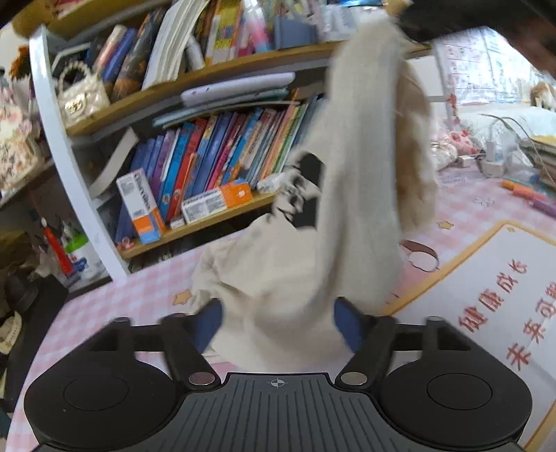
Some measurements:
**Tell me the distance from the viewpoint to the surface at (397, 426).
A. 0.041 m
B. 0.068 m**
A. 0.041 m

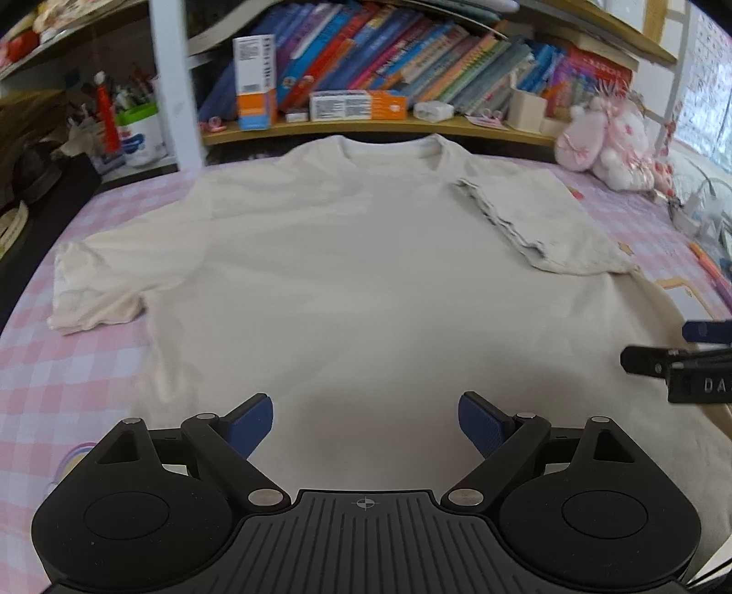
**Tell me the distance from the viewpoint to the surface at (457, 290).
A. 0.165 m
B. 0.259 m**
B. 0.259 m

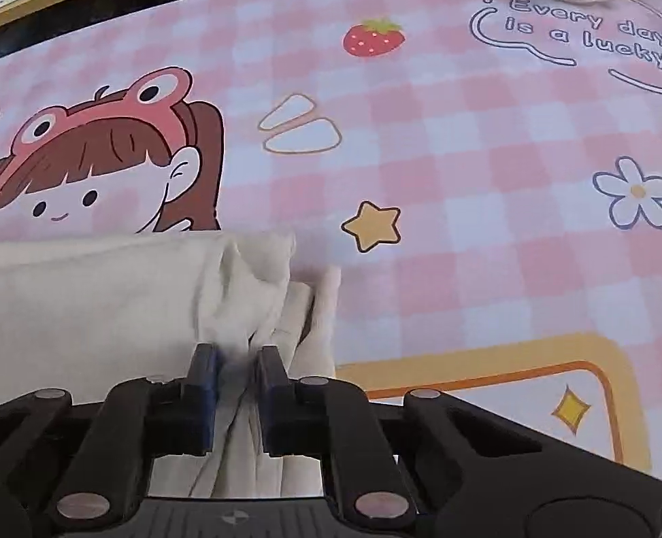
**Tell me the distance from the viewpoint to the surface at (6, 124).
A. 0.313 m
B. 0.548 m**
A. 0.313 m

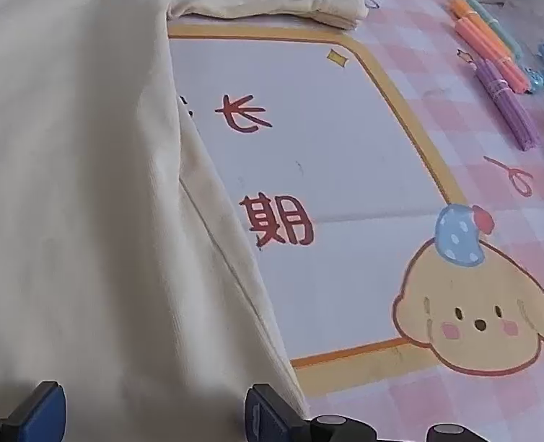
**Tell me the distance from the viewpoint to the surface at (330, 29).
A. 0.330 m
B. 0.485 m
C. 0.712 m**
A. 0.330 m

